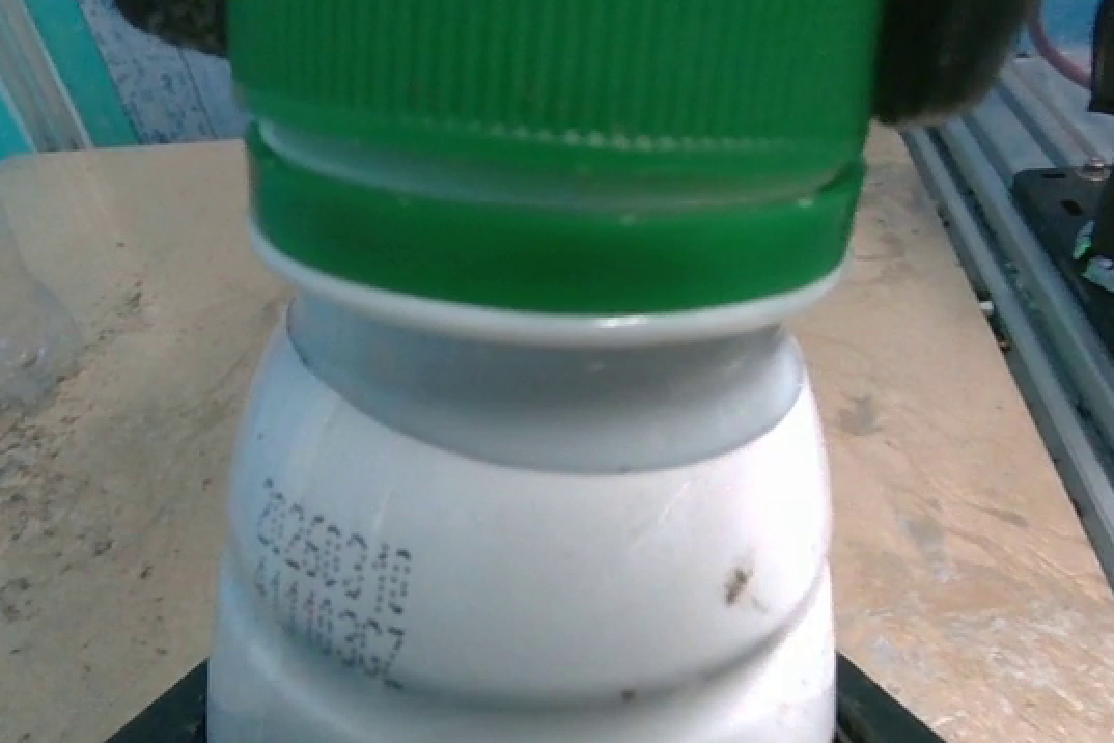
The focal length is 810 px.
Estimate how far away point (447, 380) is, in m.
0.04
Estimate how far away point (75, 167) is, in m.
0.66
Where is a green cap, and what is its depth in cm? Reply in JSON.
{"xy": [664, 40], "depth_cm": 3.6}
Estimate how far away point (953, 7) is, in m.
0.04
